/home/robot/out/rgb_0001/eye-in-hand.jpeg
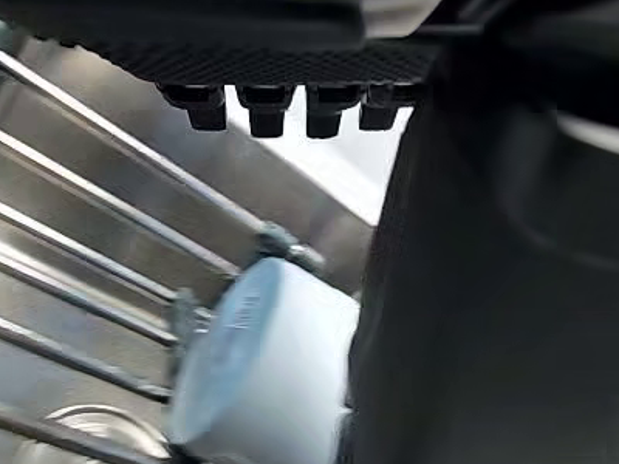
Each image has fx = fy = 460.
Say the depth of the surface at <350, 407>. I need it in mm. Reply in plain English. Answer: The surface at <350, 407> sits about 81mm away.
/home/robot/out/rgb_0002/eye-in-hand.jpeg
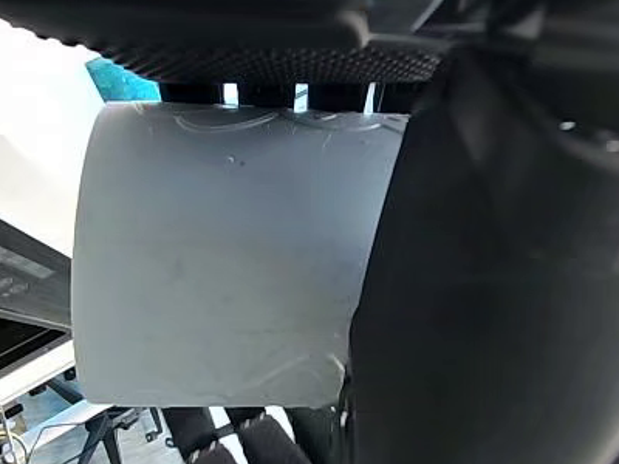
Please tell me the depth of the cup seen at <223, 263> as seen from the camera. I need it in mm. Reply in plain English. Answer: The cup seen at <223, 263> sits about 83mm away.
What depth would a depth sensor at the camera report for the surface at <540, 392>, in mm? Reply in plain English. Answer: Around 52mm.
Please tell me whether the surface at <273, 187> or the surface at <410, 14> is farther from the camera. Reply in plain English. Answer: The more distant is the surface at <273, 187>.
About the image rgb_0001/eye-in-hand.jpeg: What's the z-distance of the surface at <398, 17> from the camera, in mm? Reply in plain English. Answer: Maybe 49mm.
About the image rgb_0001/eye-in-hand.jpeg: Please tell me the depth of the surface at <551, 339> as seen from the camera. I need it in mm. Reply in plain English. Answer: Roughly 51mm from the viewpoint.
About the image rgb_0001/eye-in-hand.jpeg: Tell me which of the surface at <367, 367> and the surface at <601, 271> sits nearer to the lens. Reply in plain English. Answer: The closer one is the surface at <601, 271>.
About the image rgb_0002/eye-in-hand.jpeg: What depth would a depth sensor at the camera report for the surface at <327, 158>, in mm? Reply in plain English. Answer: I'd say 87mm.
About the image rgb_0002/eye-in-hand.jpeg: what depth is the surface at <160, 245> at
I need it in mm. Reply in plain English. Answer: Close to 83mm.
